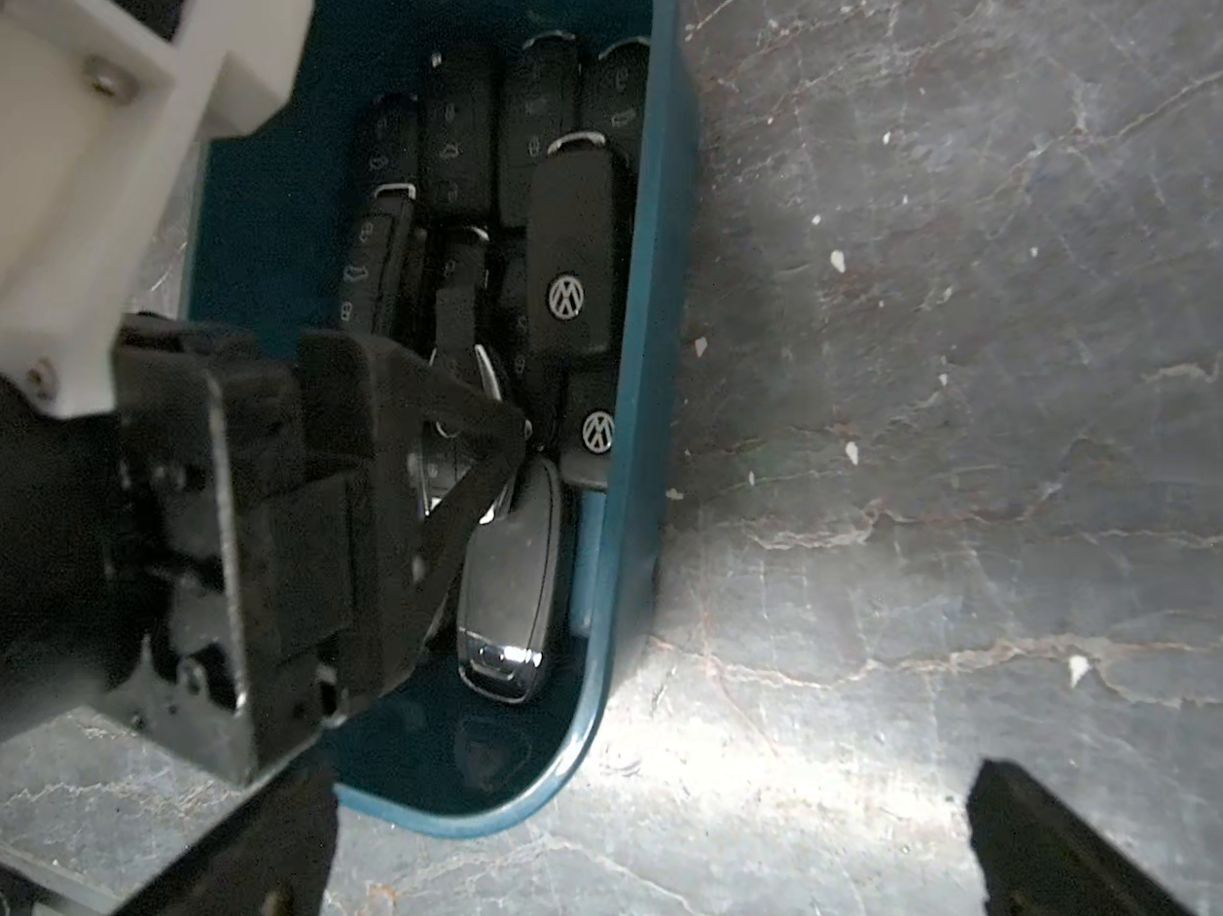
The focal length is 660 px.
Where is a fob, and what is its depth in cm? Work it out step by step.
Pixel: (512, 598)
Opposite edges: (493, 698), (537, 456)
Size in pixels = √((537 - 493)² + (698 - 456)²) = 246 px
Real size ≈ 7.8 cm
Distance from the camera = focal length × real size / size in pixels = 660 × 7.8 / 246 = 20.9 cm
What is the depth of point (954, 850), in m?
0.18
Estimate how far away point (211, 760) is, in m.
0.11
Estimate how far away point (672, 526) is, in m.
0.22
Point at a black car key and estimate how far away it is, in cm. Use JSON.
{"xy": [459, 76], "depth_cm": 24.1}
